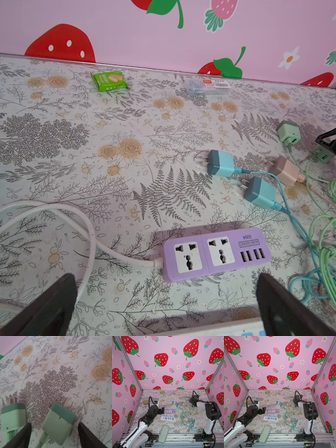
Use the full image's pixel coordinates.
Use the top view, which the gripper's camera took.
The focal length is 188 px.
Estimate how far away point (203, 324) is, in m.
0.245
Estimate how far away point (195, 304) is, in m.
0.254
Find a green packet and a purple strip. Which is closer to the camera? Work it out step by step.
Green packet: pixel (109, 80), depth ≈ 41.4 cm
Purple strip: pixel (217, 251), depth ≈ 26.4 cm
Compare the depths: 26.4 < 41.4
Closer to the camera: purple strip
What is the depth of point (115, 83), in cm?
41.4
